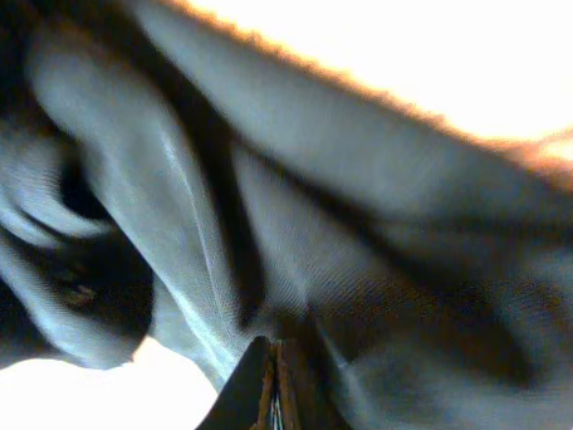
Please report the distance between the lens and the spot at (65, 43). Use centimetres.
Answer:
12.2 cm
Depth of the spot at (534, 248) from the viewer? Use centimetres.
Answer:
8.7 cm
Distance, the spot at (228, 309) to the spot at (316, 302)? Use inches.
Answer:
1.1 in
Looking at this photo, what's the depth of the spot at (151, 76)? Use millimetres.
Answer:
125 mm
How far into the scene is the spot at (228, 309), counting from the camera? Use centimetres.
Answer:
12.3 cm
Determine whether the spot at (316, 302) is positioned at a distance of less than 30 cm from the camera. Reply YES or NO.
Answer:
YES
